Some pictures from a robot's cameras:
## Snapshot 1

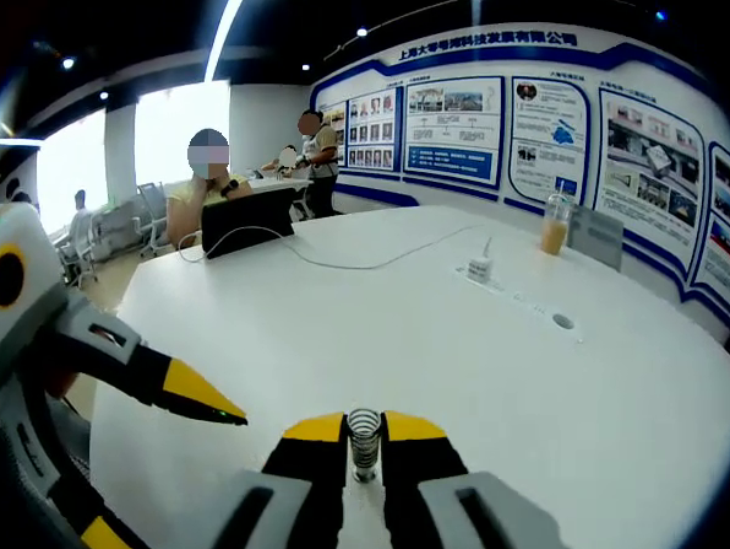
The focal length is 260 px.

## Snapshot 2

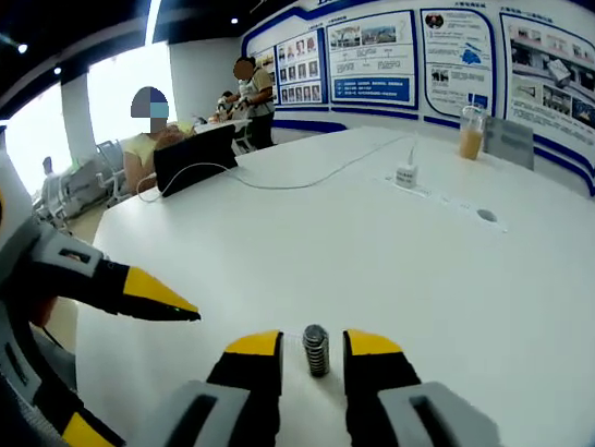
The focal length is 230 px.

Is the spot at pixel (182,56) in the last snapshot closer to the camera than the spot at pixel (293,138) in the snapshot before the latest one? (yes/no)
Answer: yes
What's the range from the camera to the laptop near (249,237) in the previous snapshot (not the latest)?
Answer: 0.55 m
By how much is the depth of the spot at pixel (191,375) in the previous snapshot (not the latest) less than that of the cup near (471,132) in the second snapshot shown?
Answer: 0.41 m
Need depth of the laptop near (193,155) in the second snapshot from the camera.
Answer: 0.51 m
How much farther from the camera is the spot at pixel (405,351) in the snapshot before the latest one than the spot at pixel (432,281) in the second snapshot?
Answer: 0.06 m
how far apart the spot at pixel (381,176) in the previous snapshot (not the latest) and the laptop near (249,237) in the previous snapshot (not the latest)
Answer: 2.86 m
